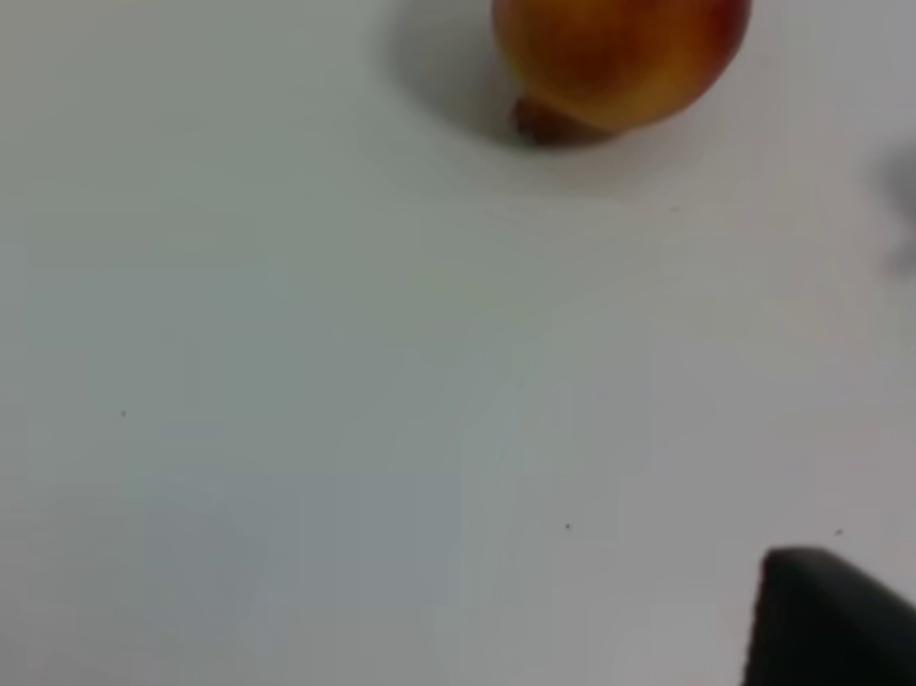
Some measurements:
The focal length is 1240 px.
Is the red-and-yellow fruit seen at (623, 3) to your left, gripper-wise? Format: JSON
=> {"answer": false}
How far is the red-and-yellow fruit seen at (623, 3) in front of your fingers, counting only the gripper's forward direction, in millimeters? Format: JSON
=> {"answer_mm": 263}
